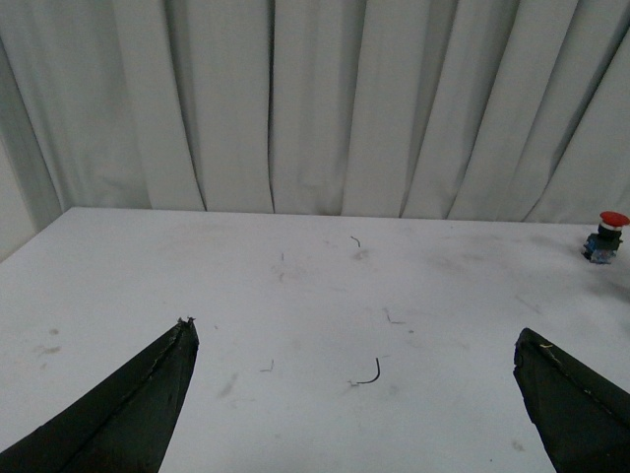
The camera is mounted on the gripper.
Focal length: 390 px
<question>Please give distance of the surface at (x=161, y=427) from the surface at (x=246, y=115). I need it in cm.</question>
<answer>54.2 cm</answer>
<question>Estimate depth: the surface at (x=252, y=395). I need it in cm.</question>
<answer>37.6 cm</answer>
<question>From this vantage point, how far off is the surface at (x=160, y=255)? I need it in cm.</question>
<answer>57.1 cm</answer>
<question>Distance to the surface at (x=271, y=135) exceeds distance to the surface at (x=460, y=360) by how much? I need it in cm.</question>
<answer>17.7 cm</answer>
<question>For this photo, is the surface at (x=283, y=134) or the surface at (x=161, y=427) closer to the camera?</question>
<answer>the surface at (x=161, y=427)</answer>
